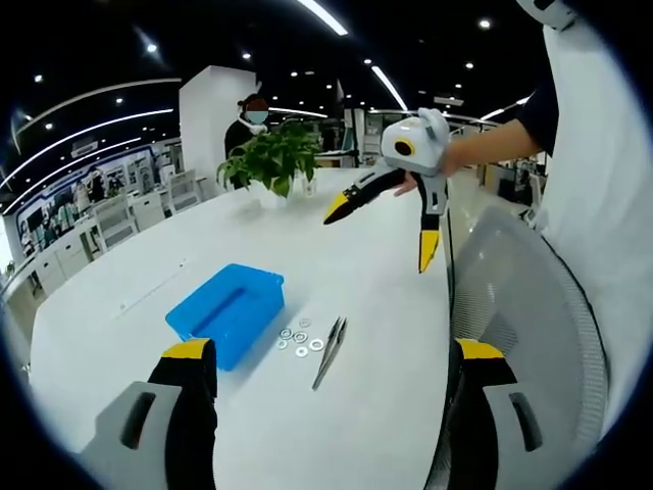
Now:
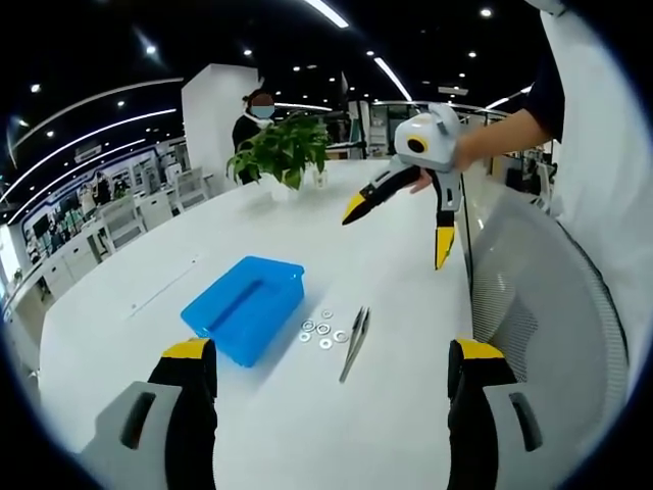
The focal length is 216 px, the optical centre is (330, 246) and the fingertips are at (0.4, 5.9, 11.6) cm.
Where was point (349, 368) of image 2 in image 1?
[322, 376]
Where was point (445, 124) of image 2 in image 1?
[434, 128]
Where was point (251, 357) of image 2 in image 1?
[230, 362]
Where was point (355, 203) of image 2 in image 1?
[338, 203]
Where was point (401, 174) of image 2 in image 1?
[386, 176]
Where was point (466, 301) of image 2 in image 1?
[447, 313]
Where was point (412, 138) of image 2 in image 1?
[400, 140]
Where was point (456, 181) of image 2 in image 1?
[442, 185]
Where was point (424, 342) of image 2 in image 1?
[401, 352]
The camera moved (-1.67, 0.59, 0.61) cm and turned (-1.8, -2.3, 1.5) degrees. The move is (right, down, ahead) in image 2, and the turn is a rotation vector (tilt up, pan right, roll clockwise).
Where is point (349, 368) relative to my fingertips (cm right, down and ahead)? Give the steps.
In image 1: (322, 376)
Lens distortion: too large to triangulate
Estimated depth ≈ 21.8 cm
Right of the camera ≈ 2.1 cm
Down from the camera ≈ 13.9 cm
Offset = (right, down, depth) - fingertips = (2.1, 13.9, 21.8) - (0.4, 5.9, 11.6) = (1.7, 8.0, 10.2) cm
If I closed now, would that point be between the fingertips? no
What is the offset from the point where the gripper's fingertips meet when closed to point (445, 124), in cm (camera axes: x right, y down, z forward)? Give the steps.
In image 1: (434, 128)
Lens distortion: too large to triangulate
Estimated depth ≈ 19.8 cm
Right of the camera ≈ 13.5 cm
Down from the camera ≈ -14.4 cm
Offset = (right, down, depth) - fingertips = (13.5, -14.4, 19.8) - (0.4, 5.9, 11.6) = (13.1, -20.3, 8.2) cm
If I closed now, would that point be between the fingertips? no
